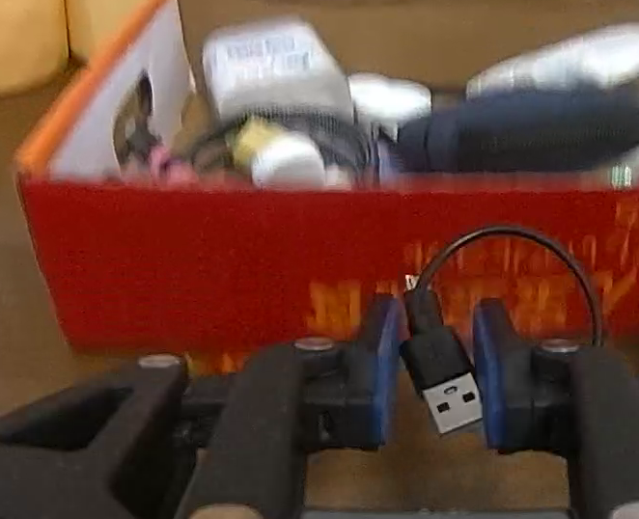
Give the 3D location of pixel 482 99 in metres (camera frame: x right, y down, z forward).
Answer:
(0.056, -0.055, 0.240)

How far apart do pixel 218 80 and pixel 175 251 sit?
15.4 cm

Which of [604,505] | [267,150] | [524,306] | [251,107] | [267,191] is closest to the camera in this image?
[604,505]

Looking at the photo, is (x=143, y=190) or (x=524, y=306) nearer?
(x=143, y=190)

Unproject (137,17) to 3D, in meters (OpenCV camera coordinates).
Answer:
(-0.089, -0.111, 0.322)

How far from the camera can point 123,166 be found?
298mm

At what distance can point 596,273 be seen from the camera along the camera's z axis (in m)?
0.219

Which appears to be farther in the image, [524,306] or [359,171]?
[359,171]

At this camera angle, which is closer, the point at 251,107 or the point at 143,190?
the point at 143,190

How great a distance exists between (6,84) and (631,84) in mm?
376

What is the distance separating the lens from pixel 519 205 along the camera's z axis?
0.659 ft

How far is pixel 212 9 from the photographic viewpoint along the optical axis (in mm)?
390

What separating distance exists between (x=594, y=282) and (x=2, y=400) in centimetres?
20.0

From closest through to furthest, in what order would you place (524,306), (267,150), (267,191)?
1. (267,191)
2. (524,306)
3. (267,150)

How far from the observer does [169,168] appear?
292 millimetres

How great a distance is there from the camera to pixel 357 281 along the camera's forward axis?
22.0 centimetres

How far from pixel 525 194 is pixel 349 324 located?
7.1 cm

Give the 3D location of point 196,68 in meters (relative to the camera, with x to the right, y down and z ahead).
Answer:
(-0.074, -0.110, 0.412)

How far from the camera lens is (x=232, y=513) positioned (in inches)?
2.66

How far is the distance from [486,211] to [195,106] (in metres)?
0.245

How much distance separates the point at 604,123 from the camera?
8.88 inches

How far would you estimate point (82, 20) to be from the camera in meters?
0.450

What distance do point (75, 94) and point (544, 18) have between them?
0.895 ft
